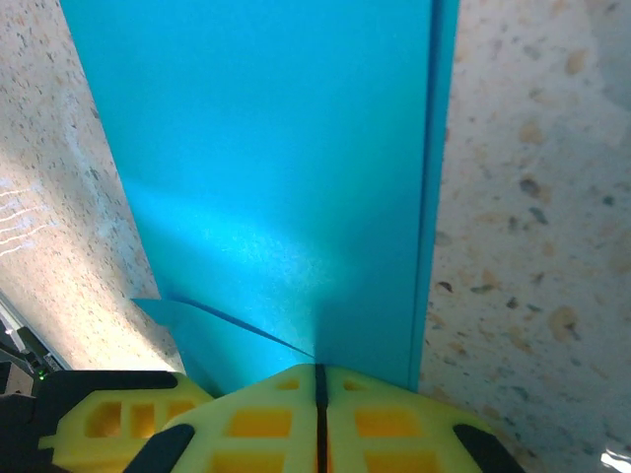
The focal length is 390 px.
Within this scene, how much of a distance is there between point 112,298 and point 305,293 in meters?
0.135

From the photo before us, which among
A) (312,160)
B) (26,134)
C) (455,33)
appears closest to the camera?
(455,33)

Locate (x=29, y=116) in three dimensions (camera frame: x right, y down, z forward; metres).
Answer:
(-0.112, -0.048, 0.149)

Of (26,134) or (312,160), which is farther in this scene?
(26,134)

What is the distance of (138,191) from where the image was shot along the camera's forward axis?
11.5cm

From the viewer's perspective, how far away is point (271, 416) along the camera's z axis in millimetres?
69

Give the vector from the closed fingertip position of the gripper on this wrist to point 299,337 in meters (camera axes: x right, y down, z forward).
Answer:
(-0.006, -0.011, 0.001)

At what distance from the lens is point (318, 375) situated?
8.1 centimetres

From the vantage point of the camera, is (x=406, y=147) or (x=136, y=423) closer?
(x=406, y=147)

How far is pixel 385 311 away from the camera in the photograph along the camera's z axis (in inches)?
2.83

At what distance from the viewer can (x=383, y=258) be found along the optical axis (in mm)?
67

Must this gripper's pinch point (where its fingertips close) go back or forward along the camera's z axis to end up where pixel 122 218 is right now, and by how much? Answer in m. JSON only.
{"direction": "forward", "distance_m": 0.039}

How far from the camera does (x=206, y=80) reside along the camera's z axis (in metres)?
0.076

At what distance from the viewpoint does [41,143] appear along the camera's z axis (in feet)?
0.503

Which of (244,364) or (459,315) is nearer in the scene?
(459,315)

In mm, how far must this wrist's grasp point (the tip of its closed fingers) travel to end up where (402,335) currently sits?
31

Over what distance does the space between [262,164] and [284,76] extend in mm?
18

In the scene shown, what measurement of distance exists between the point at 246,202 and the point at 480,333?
53 millimetres

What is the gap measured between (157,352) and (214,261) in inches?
3.66

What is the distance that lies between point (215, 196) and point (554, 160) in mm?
70

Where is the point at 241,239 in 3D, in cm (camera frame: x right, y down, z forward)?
(-1.8, 0.0, 9.3)

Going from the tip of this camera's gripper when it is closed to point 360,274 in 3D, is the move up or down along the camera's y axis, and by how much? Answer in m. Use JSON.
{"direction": "up", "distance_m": 0.028}

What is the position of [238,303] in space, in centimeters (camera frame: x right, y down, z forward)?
(-2.2, 1.7, 10.7)

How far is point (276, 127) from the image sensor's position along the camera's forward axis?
0.070 metres

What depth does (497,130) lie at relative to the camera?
0.153ft

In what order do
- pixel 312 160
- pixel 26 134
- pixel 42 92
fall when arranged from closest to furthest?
pixel 312 160 → pixel 42 92 → pixel 26 134

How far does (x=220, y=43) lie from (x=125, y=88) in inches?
1.58
